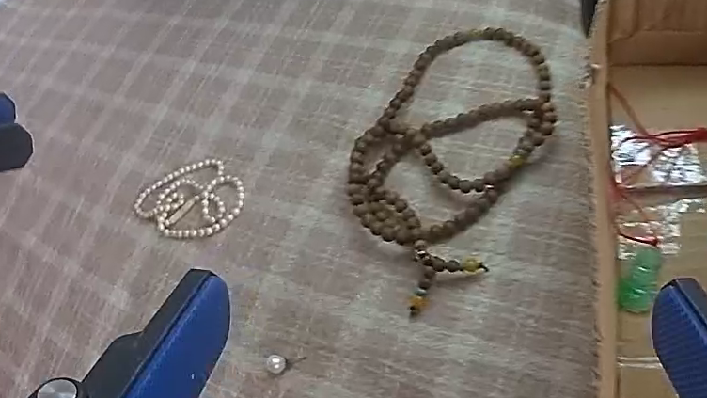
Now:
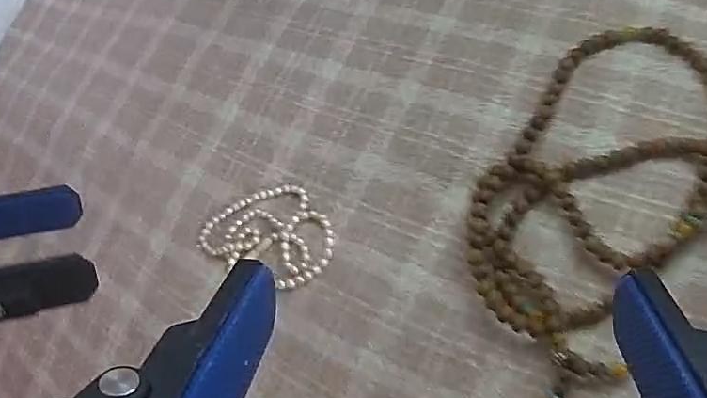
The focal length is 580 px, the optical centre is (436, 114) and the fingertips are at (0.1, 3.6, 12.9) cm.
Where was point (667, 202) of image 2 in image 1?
[505, 148]
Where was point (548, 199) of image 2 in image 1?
[411, 152]
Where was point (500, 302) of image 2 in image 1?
[374, 224]
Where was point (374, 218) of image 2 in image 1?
[276, 177]
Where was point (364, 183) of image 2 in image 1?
[268, 153]
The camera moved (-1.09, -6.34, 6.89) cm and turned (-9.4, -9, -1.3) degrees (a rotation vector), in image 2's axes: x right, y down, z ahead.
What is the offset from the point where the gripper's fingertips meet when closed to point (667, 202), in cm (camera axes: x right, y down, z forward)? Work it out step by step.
In image 1: (505, 148)
Lens distortion: noticeable, but triangulation still works here
With the camera's turn undone = (505, 148) rotated by (9.4, 9, 1.3) degrees = (601, 55)
Disparity in y = 55 - 202 = -147 px
Pixels from centre = 55 - 114 = -59 px
Depth = (focal length * move down - pixels from centre * move ahead) / disparity = (580 * (-6.34) - (-59) * 6.89) / (-147) = (-3677.2 - (-406.51)) / (-147) = -3270.69 / (-147) = 22.2 cm
Right of the camera ~ 9.5 cm
Down from the camera ~ 3.6 cm
Offset = (right, down, depth) - fingertips = (9.5, 3.6, 22.2) - (0.1, 3.6, 12.9) = (9.4, 0.0, 9.3) cm
Is that point where the fingertips would close? no
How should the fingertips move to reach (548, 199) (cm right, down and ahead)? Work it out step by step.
In image 1: (411, 152)
Lens distortion: small
With the camera's turn undone = (411, 152) rotated by (9.4, 9, 1.3) degrees = (503, 57)
Disparity in y = 57 - 199 = -142 px
Pixels from centre = 57 - 114 = -57 px
Depth = (focal length * move down - pixels from centre * move ahead) / disparity = (580 * (-6.34) - (-57) * 6.89) / (-142) = (-3677.2 - (-392.73)) / (-142) = -3284.47 / (-142) = 23.1 cm
Right of the camera ~ 4.6 cm
Down from the camera ~ 3.5 cm
Offset = (right, down, depth) - fingertips = (4.6, 3.5, 23.1) - (0.1, 3.6, 12.9) = (4.5, -0.1, 10.2) cm
Is that point where the fingertips would close? no
